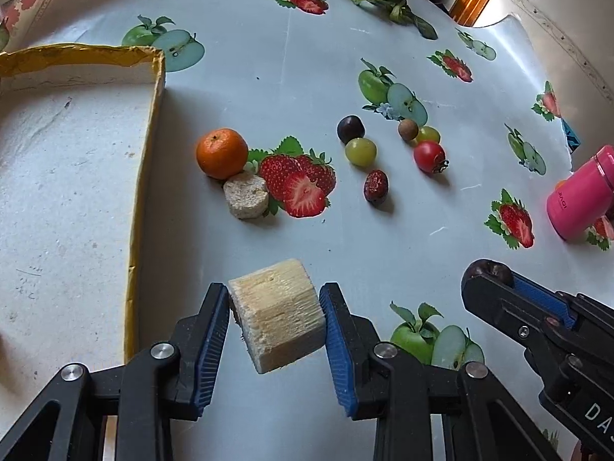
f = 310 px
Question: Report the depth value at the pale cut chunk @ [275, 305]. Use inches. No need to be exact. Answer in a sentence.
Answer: The pale cut chunk @ [275, 305] sits about 4 in away.

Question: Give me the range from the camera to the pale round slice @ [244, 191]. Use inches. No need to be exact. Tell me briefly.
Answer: About 8 in.

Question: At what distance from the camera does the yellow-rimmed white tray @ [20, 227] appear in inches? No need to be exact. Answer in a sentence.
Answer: It's roughly 6 in from the lens.

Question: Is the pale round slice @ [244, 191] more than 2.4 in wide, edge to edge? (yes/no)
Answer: no

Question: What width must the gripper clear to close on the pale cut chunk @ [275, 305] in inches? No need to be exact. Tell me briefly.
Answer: Close to 1 in.

